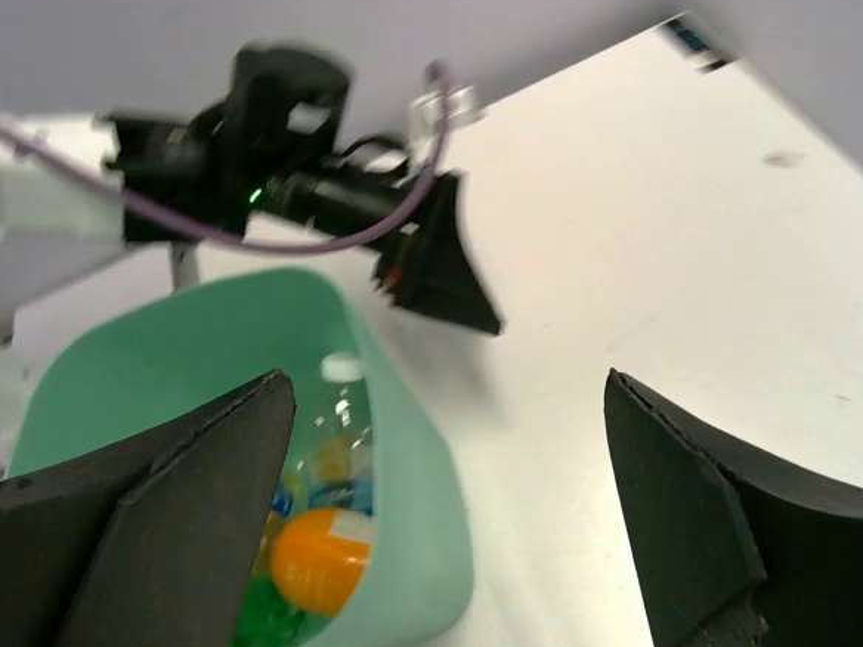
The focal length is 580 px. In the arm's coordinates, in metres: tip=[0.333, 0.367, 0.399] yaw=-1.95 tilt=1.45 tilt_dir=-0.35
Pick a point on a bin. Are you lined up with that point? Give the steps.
Bin: at (166, 358)
Going straight down, the gripper lands at: (562, 585)
Gap right in the picture ≈ -0.245 m
Gap up in the picture ≈ 0.121 m
Picture right, in the arm's axes = (cos(yaw), sin(yaw)) = (cos(-1.95), sin(-1.95)) = (-0.370, -0.929)
Picture up, in the arm's axes = (-sin(yaw), cos(yaw)) = (0.929, -0.370)
Move = gap right × picture right + gap up × picture up = -0.245 × (-0.370, -0.929) + 0.121 × (0.929, -0.370) = (0.203, 0.183) m
New position = tip + move = (0.333, 0.367) + (0.203, 0.183) = (0.536, 0.550) m
Distance to move = √(0.203² + 0.183²) = 0.273 m
Lined up (within 0.02 m)? 0.273 ≥ 0.02, so no
